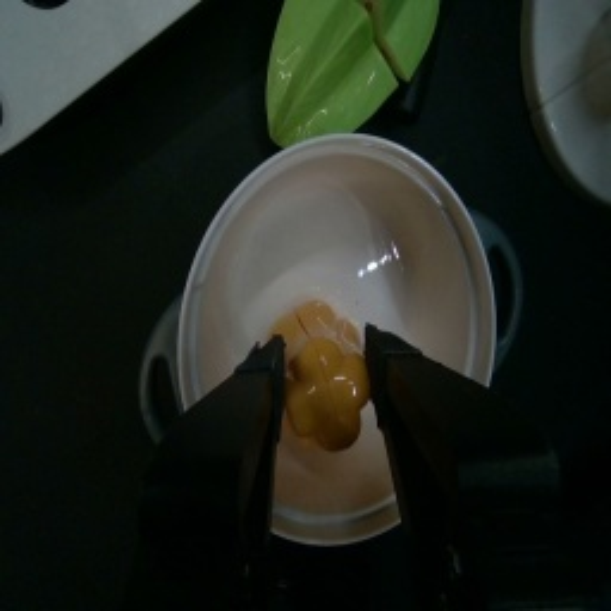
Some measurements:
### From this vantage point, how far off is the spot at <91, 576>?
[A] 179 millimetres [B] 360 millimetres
A

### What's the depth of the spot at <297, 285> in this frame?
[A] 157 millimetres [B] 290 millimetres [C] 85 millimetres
A

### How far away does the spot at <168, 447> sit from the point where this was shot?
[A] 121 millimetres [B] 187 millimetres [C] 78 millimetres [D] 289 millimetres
C

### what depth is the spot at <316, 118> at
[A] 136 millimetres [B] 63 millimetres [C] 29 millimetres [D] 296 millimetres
A

